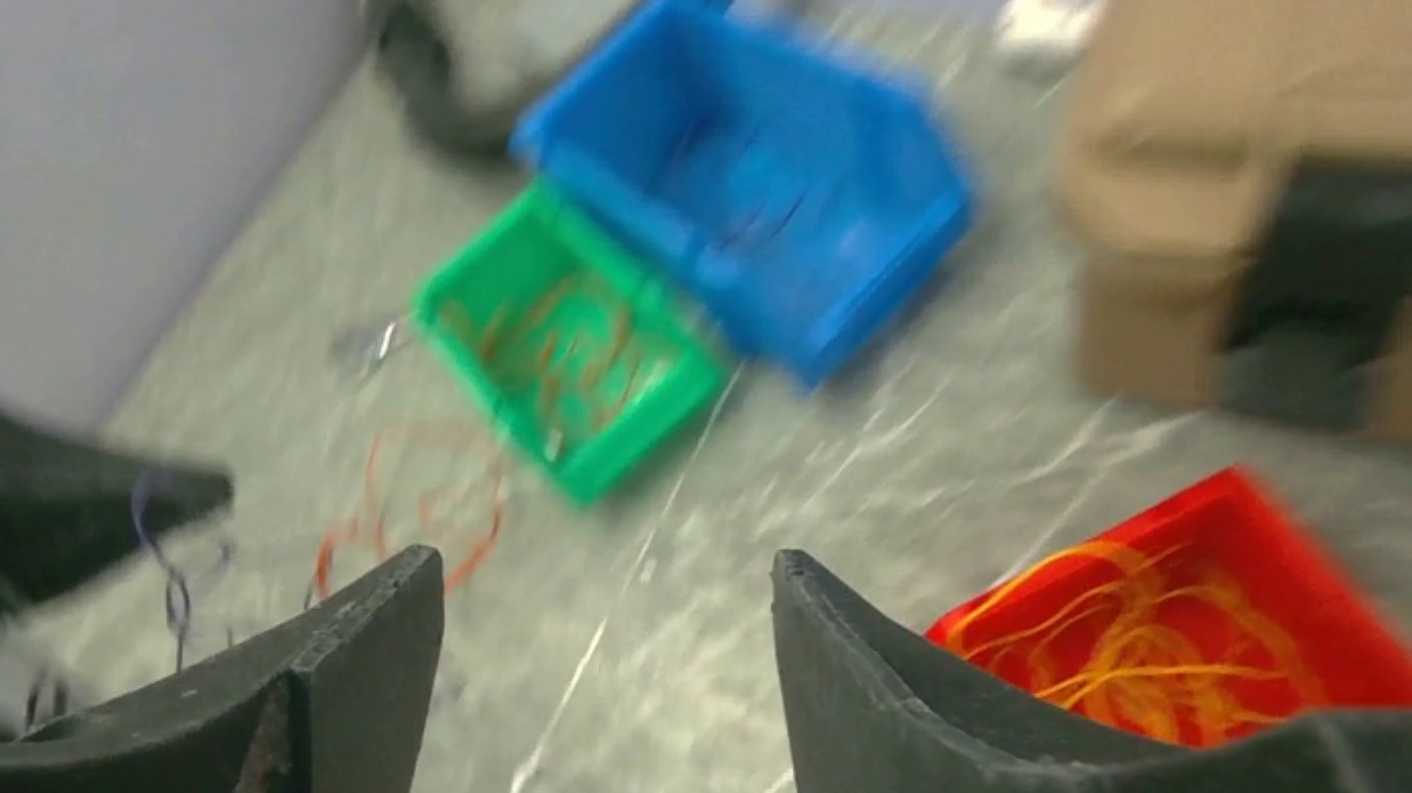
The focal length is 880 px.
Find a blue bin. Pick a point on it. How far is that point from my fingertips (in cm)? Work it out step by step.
Where the fingertips would meet: at (602, 563), depth ≈ 14.9 cm
Blue bin: at (755, 157), depth ≈ 63.2 cm
Forward = object depth - fingertip depth = 63.2 - 14.9 = 48.3 cm
Right of the fingertips ≈ 9.1 cm
Down from the fingertips ≈ -23.1 cm
Distance = √(forward² + right² + down²) = √(48.3² + 9.1² + (-23.1)²) = 54.3 cm
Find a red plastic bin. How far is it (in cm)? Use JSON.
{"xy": [1220, 528], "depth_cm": 39.1}
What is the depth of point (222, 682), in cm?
8.7
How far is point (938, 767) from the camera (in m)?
0.07
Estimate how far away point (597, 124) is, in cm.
58.6
